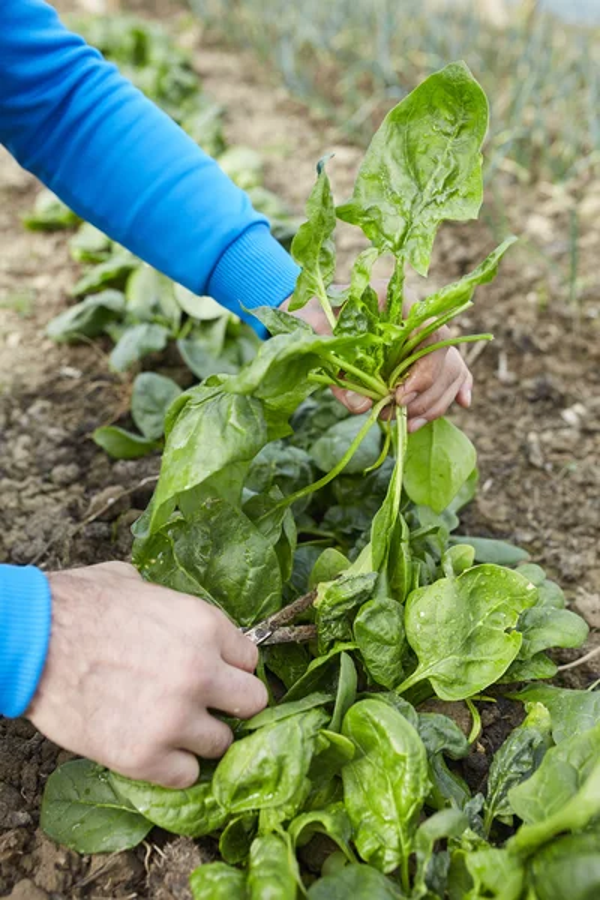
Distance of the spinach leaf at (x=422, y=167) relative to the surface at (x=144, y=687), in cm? They're about 40.9 centimeters apart.
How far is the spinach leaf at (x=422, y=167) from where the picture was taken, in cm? Maybe 96.2 centimeters.
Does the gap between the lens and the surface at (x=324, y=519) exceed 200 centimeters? No.
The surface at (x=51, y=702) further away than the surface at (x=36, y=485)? No.
